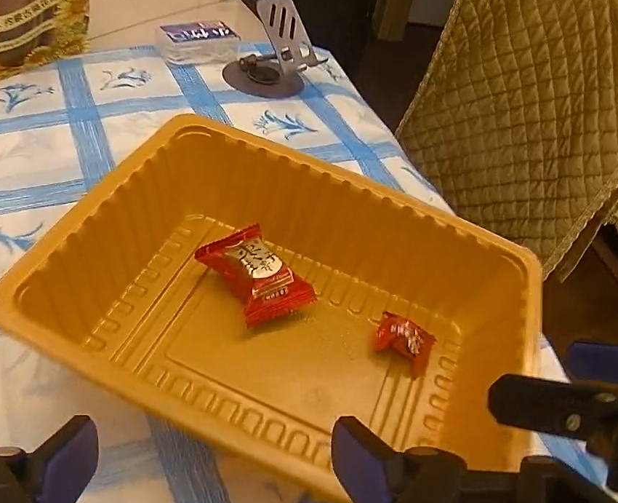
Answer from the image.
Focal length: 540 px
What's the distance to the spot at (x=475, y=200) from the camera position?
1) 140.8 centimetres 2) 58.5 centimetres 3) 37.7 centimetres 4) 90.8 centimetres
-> 4
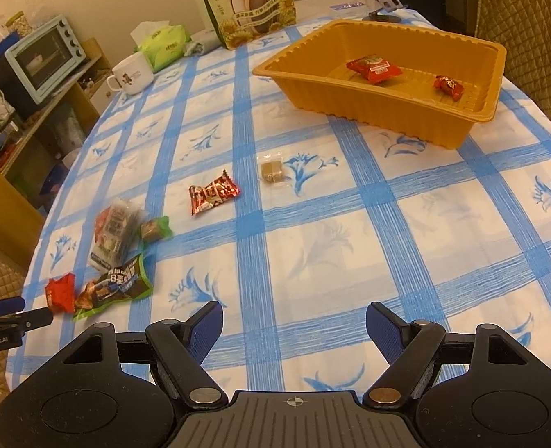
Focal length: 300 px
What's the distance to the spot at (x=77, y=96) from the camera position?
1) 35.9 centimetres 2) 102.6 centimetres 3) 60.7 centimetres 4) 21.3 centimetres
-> 2
